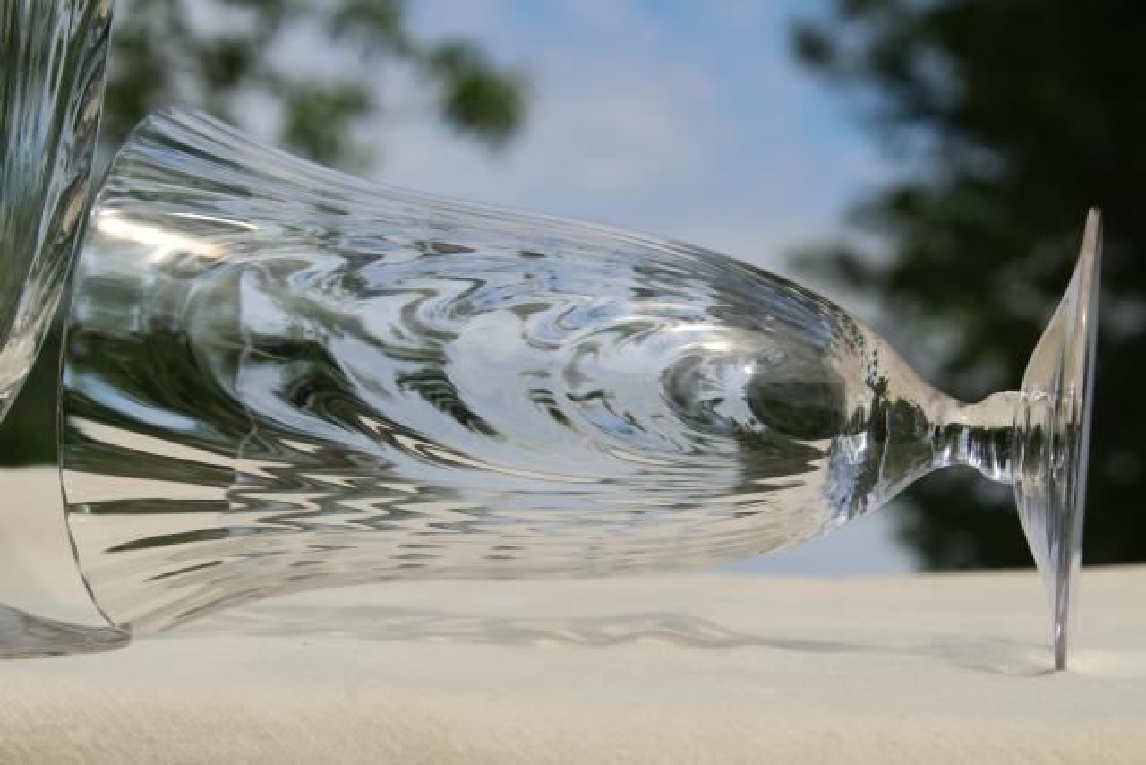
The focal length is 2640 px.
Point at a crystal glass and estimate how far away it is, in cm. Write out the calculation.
Position in the image: (484, 391)
Opposite edges: (68, 362), (1086, 441)
Span in the image = √((1086 - 68)² + (441 - 362)²) = 1021 px
Physical span ≈ 16.1 cm
Depth = focal length × physical span / span in the image = 2640 × 16.1 / 1021 = 41.6 cm
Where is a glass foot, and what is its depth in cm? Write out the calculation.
Position in the image: (1059, 439)
Opposite edges: (1055, 665), (1091, 210)
Span in the image = √((1091 - 1055)² + (665 - 210)²) = 456 px
Physical span ≈ 7.3 cm
Depth = focal length × physical span / span in the image = 2640 × 7.3 / 456 = 42.3 cm
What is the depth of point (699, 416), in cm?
41.3
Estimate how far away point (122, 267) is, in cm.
40.6
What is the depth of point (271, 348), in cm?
40.8
